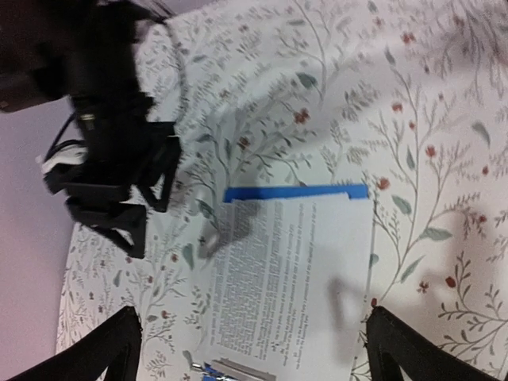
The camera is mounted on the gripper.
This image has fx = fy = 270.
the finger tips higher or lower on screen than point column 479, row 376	higher
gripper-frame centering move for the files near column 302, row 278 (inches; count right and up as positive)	(+1.8, -3.6)
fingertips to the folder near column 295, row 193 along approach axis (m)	0.178
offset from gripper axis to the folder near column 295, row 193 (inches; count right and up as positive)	(+1.7, -1.2)
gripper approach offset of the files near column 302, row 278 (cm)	11.9
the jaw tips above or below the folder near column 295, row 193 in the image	below
